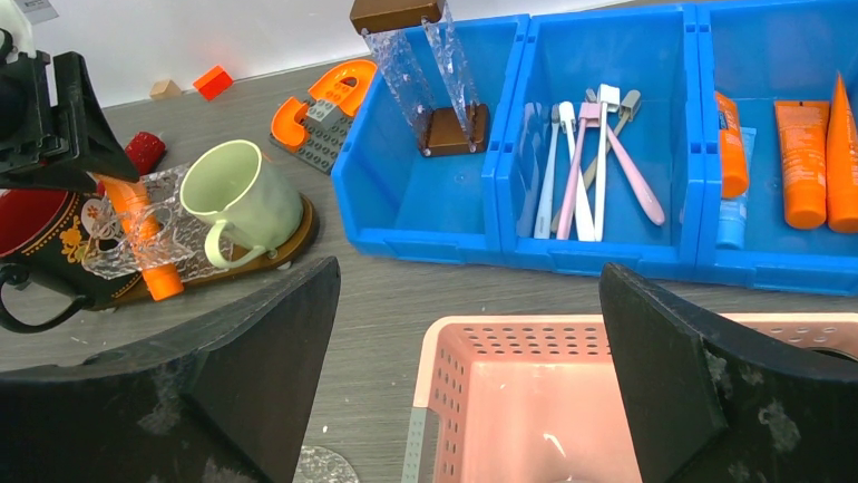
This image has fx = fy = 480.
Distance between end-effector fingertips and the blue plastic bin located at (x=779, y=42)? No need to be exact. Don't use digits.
four hundred thirty-nine millimetres
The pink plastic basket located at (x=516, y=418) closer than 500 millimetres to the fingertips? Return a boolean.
true
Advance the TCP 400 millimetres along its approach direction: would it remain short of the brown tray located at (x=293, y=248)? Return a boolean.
false
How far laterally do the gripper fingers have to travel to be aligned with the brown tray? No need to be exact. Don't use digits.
one hundred eighty-eight millimetres to the left
